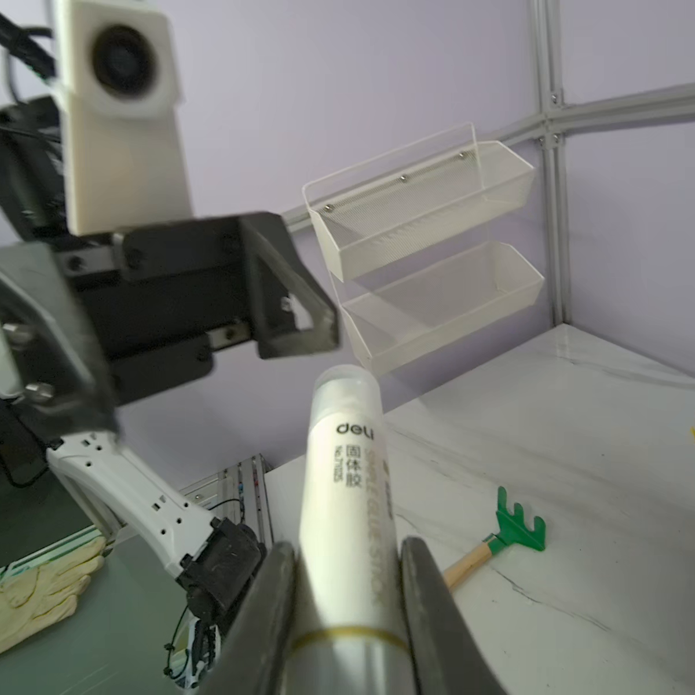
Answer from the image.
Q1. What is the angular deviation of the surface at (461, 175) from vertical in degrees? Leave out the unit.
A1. 15

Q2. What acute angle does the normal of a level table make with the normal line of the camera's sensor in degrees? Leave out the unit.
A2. 64

